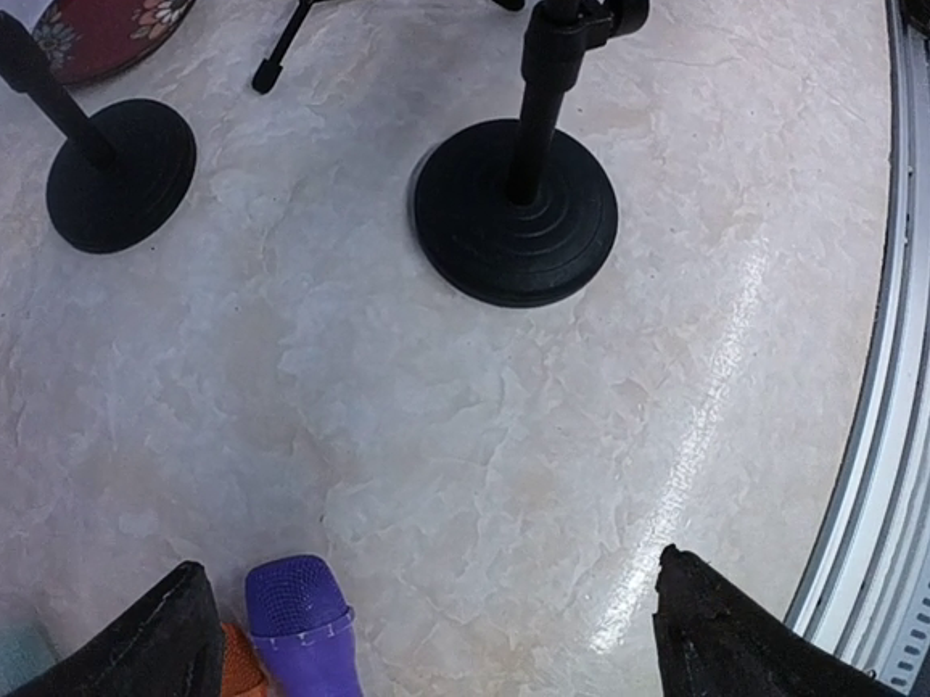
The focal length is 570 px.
What is the projected distance from the fingertips to the purple microphone along the approach direction?
Answer: 71 mm
Say how far the tool tip is from the black stand at (126, 161).
Answer: 324 mm
How far up or down in the gripper frame must the TCP shift to be aligned with the purple microphone?
Answer: 120 mm down
